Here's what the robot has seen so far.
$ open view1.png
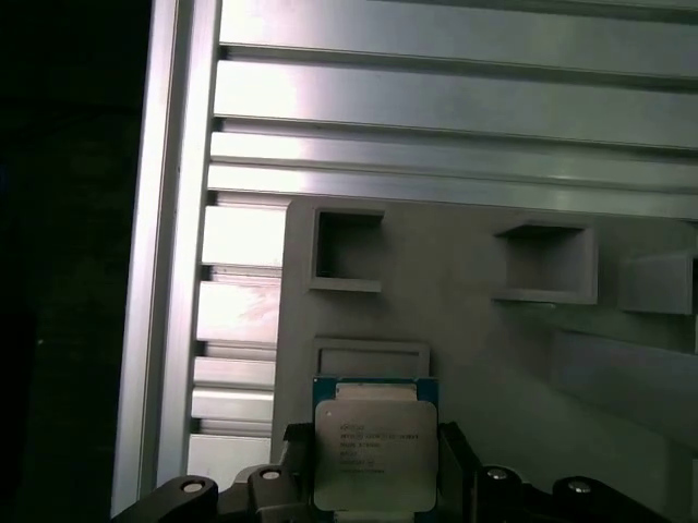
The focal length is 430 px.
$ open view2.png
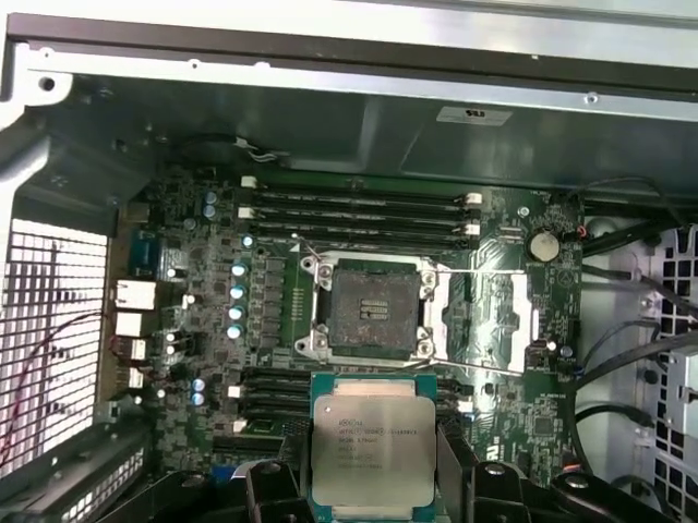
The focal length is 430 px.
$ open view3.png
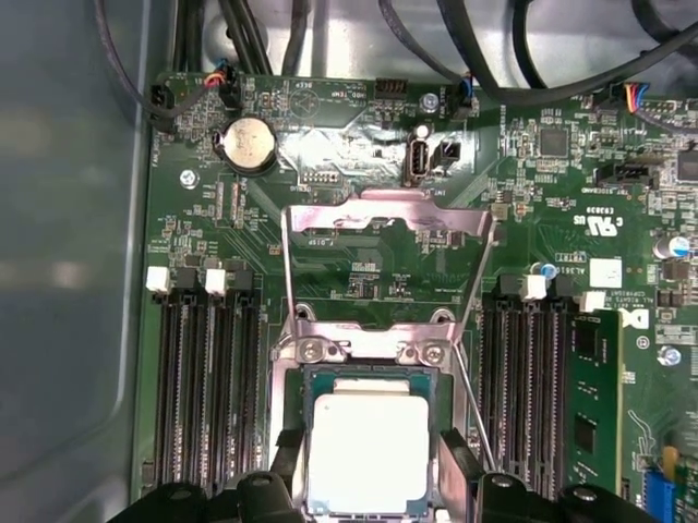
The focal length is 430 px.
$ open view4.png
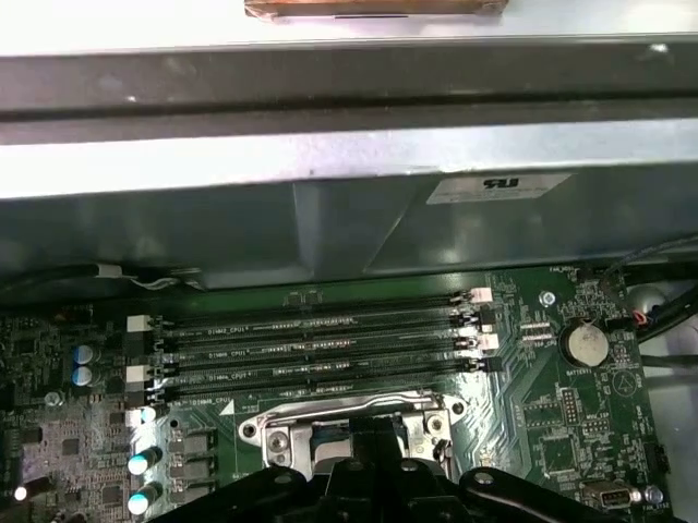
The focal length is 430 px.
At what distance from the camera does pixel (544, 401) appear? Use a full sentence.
The distance from the camera to pixel (544, 401) is 0.203 m.
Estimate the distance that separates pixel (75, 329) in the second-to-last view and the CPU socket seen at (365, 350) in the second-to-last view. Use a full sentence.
The Euclidean distance from pixel (75, 329) in the second-to-last view to the CPU socket seen at (365, 350) in the second-to-last view measures 0.097 m.
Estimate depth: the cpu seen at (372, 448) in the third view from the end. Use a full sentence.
From the lens, the cpu seen at (372, 448) in the third view from the end is about 0.148 m away.
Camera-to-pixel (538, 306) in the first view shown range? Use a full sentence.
The range from the camera to pixel (538, 306) in the first view shown is 0.224 m.
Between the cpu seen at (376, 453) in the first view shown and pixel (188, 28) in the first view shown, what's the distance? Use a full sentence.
The straight-line distance between the cpu seen at (376, 453) in the first view shown and pixel (188, 28) in the first view shown is 0.232 m.
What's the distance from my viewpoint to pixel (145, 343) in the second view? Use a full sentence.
Pixel (145, 343) in the second view lies at roughly 0.276 m from the camera.
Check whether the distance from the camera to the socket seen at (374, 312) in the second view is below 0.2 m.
no
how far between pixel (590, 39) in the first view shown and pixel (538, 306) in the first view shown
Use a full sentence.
A straight line from pixel (590, 39) in the first view shown to pixel (538, 306) in the first view shown would be 0.151 m long.
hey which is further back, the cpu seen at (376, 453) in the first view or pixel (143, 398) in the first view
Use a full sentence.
Ranking the cpu seen at (376, 453) in the first view and pixel (143, 398) in the first view by depth, the farther comes out as pixel (143, 398) in the first view.
